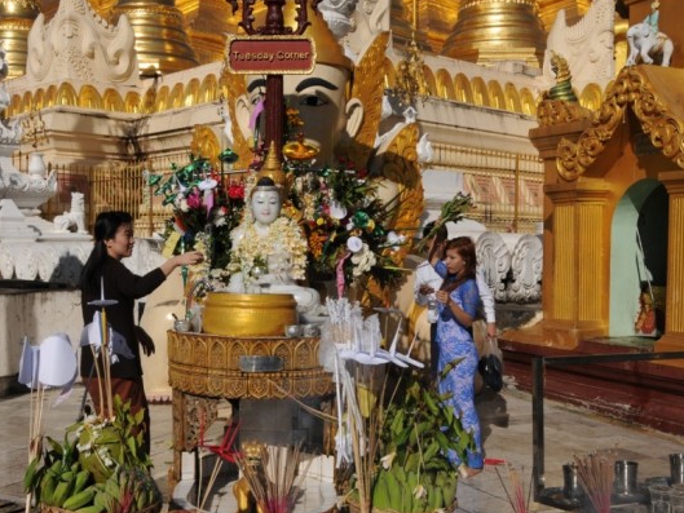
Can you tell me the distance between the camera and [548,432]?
6586 mm

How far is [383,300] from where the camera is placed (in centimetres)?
673

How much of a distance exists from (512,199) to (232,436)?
12.4 m

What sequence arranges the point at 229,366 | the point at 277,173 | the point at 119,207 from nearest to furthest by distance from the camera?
the point at 229,366
the point at 277,173
the point at 119,207

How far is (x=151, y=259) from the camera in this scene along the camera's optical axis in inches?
416

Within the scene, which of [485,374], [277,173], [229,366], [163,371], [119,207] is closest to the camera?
[229,366]

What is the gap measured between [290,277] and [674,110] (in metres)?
3.61

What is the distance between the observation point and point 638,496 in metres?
4.00

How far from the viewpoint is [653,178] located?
7.41 m

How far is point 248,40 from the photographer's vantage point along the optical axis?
505cm

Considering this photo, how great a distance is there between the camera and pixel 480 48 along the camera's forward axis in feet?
67.1

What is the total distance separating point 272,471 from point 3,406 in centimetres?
446

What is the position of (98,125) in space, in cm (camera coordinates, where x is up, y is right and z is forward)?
(237, -441, 1640)

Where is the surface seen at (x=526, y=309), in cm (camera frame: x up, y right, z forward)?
(-57, 198, 977)

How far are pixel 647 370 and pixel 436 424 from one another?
11.7 ft

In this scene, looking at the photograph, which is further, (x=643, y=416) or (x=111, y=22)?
(x=111, y=22)

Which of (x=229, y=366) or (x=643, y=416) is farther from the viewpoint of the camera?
(x=643, y=416)

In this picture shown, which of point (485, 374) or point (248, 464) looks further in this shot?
point (485, 374)

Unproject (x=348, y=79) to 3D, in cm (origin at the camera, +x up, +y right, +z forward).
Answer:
(140, 5, 720)

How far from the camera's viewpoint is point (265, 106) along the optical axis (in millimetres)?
5440

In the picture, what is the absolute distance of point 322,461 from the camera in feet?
16.0

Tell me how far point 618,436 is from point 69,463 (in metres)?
4.35

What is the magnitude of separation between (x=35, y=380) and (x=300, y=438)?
5.57ft
